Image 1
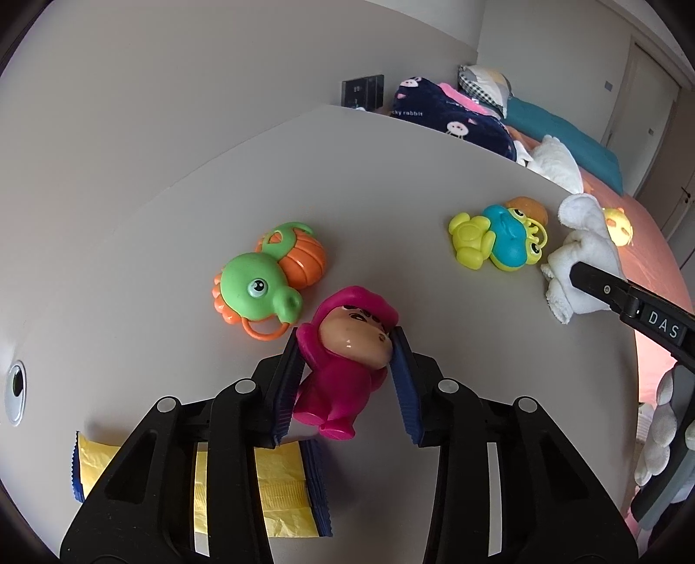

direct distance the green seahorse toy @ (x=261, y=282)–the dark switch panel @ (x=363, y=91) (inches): 20.3
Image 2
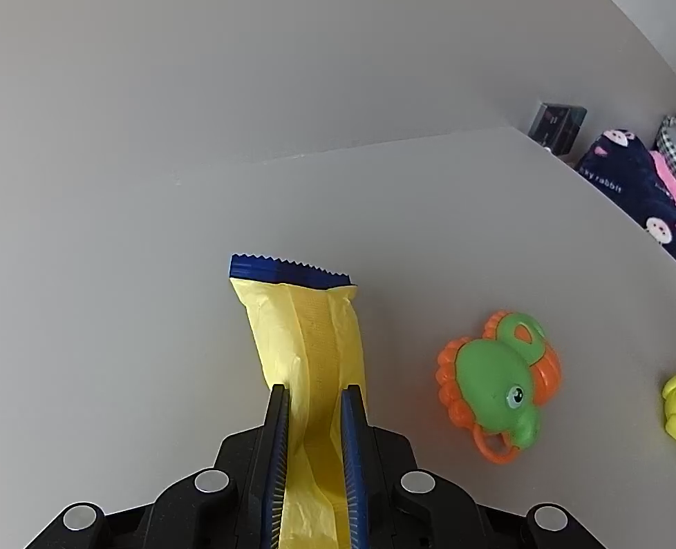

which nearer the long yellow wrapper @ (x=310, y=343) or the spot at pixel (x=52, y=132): long yellow wrapper @ (x=310, y=343)
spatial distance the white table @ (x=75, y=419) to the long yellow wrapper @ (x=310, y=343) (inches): 3.6
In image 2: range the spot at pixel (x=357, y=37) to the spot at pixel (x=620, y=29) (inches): 21.0
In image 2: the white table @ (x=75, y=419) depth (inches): 5.0
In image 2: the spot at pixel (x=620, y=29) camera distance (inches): 18.4
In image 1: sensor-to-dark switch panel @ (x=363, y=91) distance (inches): 18.1
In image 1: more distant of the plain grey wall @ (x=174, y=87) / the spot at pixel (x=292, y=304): plain grey wall @ (x=174, y=87)
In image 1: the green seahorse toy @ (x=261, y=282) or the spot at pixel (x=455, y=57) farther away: spot at pixel (x=455, y=57)
